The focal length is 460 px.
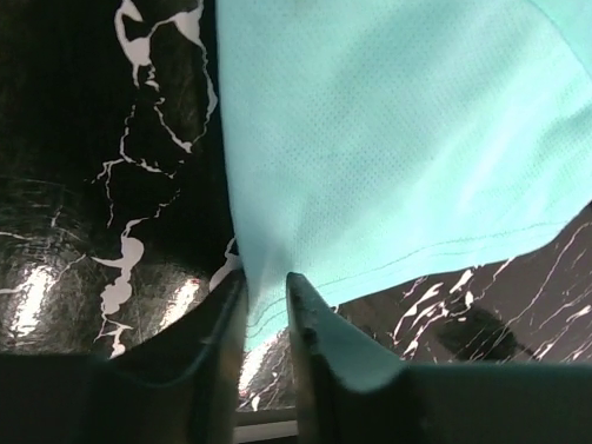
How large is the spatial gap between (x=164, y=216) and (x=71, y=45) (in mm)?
49

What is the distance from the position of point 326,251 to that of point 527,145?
0.261 feet

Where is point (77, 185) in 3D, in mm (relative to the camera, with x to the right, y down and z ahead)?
(-52, -9, 106)

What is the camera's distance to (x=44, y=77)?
8.9 centimetres

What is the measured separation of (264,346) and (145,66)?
0.385ft

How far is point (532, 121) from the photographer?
15.6 cm

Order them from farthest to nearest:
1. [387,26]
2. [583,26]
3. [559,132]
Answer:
[559,132]
[583,26]
[387,26]

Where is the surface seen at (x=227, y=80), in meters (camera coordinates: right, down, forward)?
(-0.016, -0.033, 0.106)

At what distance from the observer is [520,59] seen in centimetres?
13.5

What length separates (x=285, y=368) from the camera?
0.640ft

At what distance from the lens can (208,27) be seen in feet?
0.325

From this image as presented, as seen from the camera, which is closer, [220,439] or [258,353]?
[220,439]

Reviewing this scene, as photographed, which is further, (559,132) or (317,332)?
(559,132)

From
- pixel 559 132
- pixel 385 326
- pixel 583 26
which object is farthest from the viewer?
pixel 385 326

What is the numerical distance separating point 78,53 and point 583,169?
0.559ft

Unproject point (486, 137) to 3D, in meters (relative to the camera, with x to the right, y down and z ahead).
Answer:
(0.061, -0.027, 0.150)

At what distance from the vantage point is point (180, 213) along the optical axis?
0.124m

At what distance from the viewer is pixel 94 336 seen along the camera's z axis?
136mm

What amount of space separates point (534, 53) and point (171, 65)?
0.105 metres

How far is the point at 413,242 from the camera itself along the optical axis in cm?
17.0

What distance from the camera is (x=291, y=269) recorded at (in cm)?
14.9

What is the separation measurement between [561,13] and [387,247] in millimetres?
87

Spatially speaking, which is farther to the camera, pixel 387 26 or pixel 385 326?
pixel 385 326
